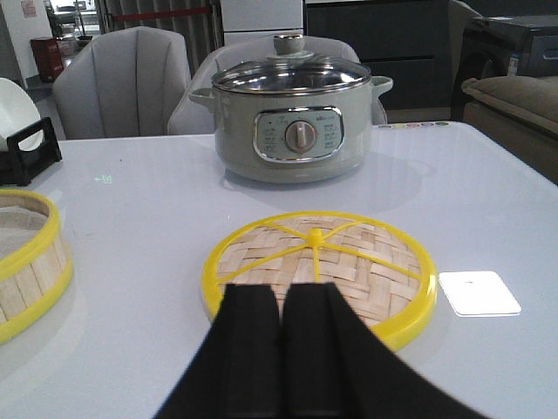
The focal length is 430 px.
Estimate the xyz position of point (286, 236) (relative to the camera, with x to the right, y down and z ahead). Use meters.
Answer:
(0.010, 0.038, 0.436)

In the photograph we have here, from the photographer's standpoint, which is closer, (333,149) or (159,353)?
(159,353)

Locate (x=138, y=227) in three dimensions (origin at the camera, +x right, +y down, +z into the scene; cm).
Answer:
(-17.4, 3.5, 54.3)

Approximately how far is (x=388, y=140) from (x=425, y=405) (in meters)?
0.765

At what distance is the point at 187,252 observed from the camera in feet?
1.592

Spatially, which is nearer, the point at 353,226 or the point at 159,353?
the point at 159,353

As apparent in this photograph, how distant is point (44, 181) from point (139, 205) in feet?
0.696

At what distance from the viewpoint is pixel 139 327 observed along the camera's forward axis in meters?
0.379

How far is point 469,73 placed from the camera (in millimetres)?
2109

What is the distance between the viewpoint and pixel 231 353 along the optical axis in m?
0.085

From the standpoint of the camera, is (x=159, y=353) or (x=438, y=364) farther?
(x=159, y=353)

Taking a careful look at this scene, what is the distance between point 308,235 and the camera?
1.373 ft

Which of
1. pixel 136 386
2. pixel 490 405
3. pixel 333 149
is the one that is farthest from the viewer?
pixel 333 149

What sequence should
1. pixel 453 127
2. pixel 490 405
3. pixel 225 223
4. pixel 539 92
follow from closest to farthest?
pixel 490 405, pixel 225 223, pixel 453 127, pixel 539 92

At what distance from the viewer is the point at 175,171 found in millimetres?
708

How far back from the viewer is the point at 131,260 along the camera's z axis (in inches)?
18.73

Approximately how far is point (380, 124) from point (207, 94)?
0.393 metres

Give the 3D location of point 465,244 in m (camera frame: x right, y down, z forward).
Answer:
(0.207, 0.050, 0.473)

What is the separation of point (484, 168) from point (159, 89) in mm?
1142

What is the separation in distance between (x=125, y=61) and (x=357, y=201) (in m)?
1.235

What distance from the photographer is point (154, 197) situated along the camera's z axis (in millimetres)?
621

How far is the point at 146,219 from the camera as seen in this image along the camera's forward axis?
56.1 cm

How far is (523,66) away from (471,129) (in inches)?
43.10
